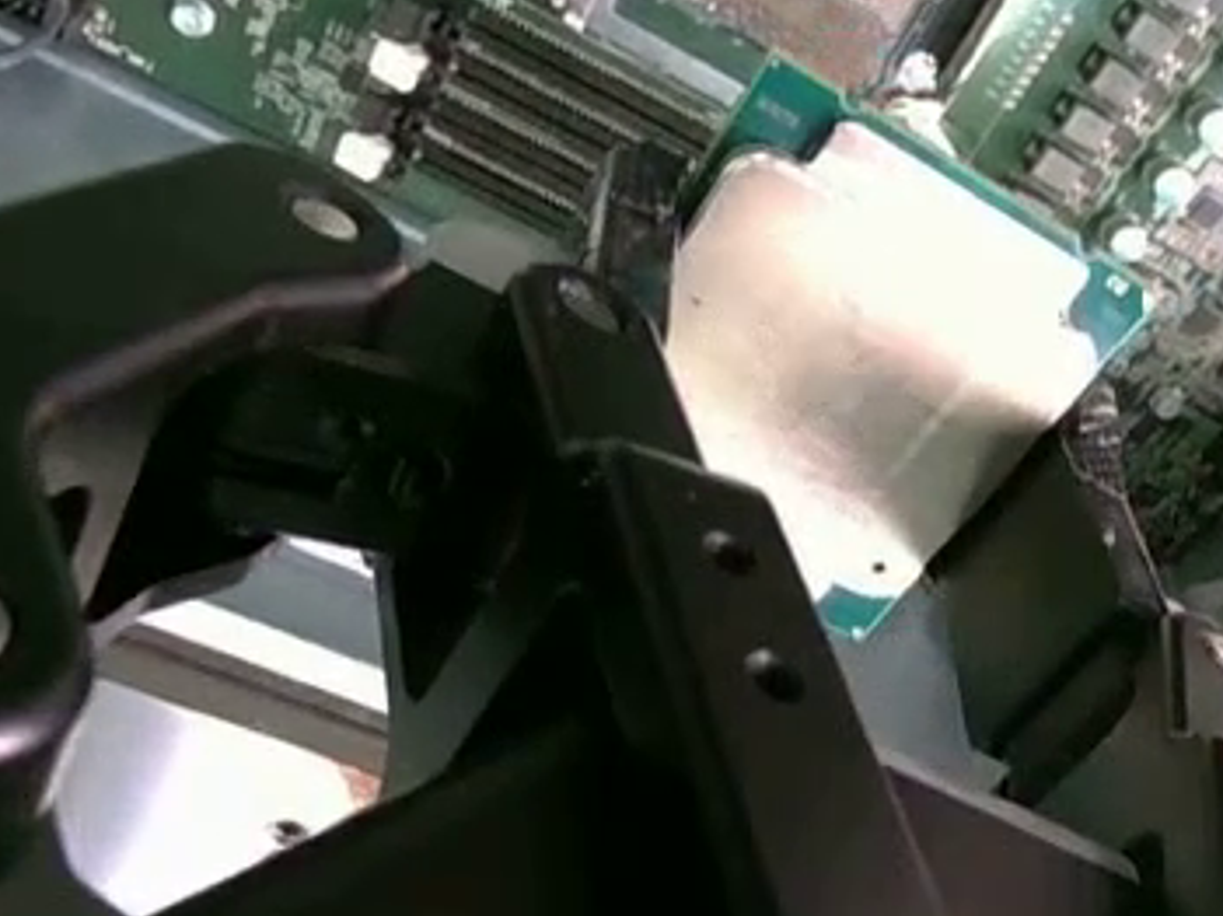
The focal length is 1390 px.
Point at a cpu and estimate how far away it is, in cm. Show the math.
Pixel: (892, 375)
Opposite edges: (701, 206), (1003, 471)
Size in pixels = √((1003 − 701)² + (471 − 206)²) = 402 px
Actual size ≈ 4.5 cm
Distance = focal length × actual size ÷ size in pixels = 1390 × 4.5 ÷ 402 = 15.6 cm
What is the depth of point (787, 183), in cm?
14.0
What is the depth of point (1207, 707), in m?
0.118
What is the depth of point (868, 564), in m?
0.164
